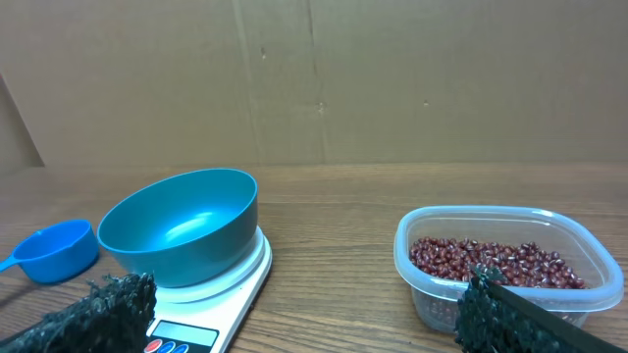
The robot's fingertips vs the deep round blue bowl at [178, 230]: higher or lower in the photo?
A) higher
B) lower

B

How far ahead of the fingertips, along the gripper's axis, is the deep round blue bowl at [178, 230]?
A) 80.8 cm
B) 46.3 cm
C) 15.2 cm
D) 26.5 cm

D

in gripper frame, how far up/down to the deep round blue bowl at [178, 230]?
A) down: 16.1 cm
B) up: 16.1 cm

A

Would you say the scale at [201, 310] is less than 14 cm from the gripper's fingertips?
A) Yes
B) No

B

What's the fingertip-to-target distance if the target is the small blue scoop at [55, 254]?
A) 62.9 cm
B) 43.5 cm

B

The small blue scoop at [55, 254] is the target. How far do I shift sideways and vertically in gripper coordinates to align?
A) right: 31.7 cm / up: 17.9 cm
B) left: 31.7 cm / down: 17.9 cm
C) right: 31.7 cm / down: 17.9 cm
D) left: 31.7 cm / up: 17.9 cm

B

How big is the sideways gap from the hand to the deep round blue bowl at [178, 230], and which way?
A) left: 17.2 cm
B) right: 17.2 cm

A

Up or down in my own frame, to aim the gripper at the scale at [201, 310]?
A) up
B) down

B

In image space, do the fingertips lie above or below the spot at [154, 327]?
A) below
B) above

B

